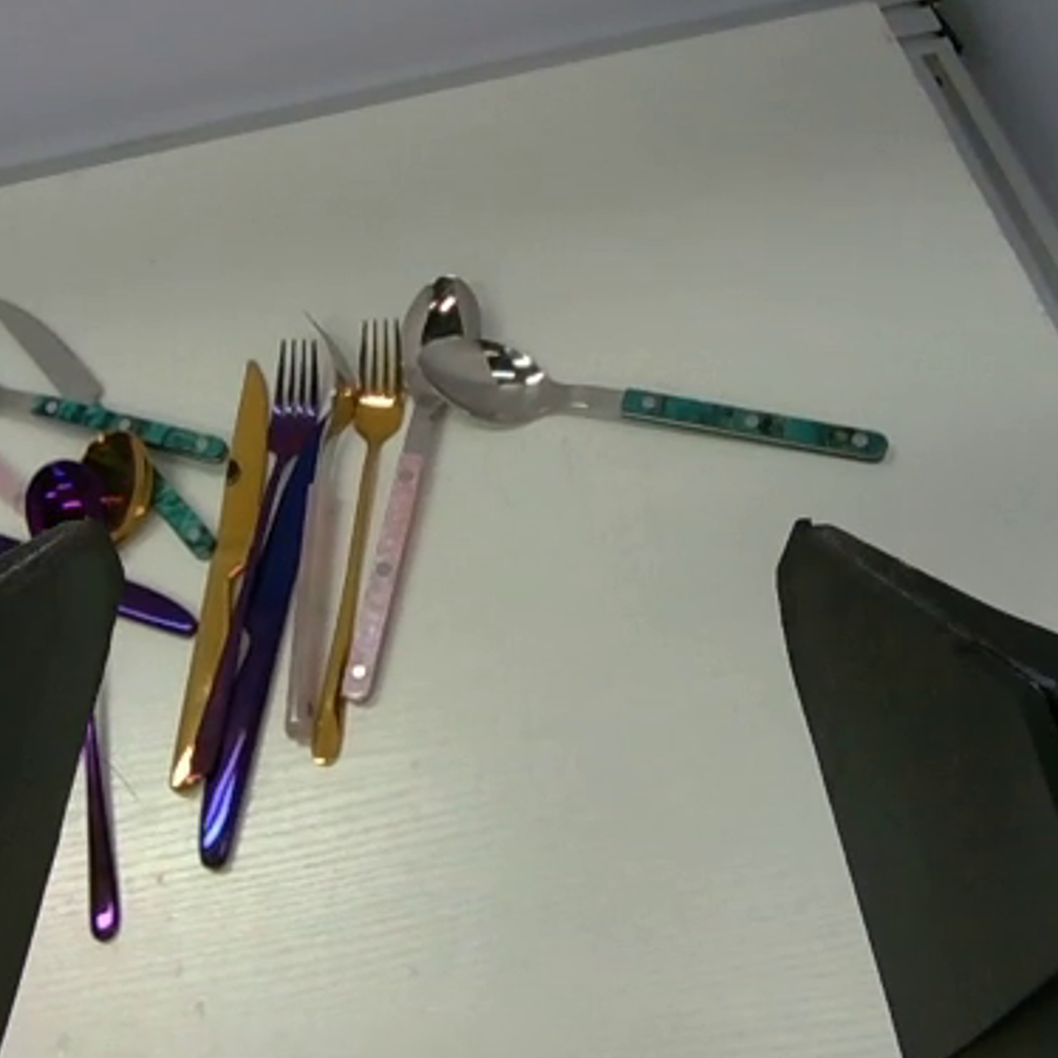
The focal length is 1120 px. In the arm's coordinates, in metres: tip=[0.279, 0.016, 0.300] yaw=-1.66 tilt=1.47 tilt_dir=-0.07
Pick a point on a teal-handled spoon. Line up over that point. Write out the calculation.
Teal-handled spoon: at (677, 405)
Where the gripper would land: (597, 934)
Gap right in the image ≈ 0.052 m
Gap up in the image ≈ 0.215 m
Image right, in the arm's axes = (cos(yaw), sin(yaw)) = (cos(-1.66), sin(-1.66)) = (-0.089, -0.996)
Image up, in the arm's axes = (-sin(yaw), cos(yaw)) = (0.996, -0.089)
Move = gap right × image right + gap up × image up = 0.052 × (-0.089, -0.996) + 0.215 × (0.996, -0.089) = (0.210, -0.071) m
New position = tip + move = (0.279, 0.016) + (0.210, -0.071) = (0.489, -0.055) m
Length of the move = √(0.210² + (-0.071)²) = 0.222 m
Lined up already (within 0.02 m)? 0.222 ≥ 0.02, so no
